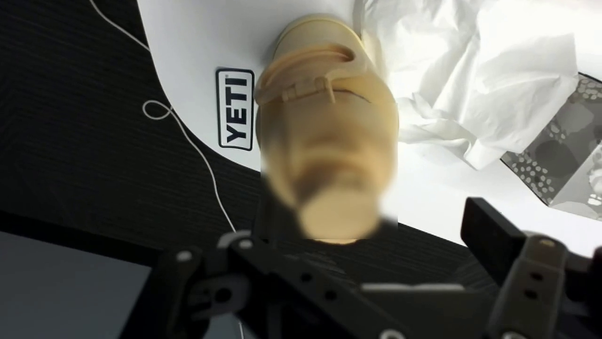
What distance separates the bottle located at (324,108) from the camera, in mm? approximately 168 mm
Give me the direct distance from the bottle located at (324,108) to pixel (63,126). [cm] approximately 129.5 cm
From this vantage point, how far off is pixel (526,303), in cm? approximately 8.1 cm
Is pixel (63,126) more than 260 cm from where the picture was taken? no
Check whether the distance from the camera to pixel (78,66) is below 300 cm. yes
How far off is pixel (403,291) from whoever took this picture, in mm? approximately 96 mm
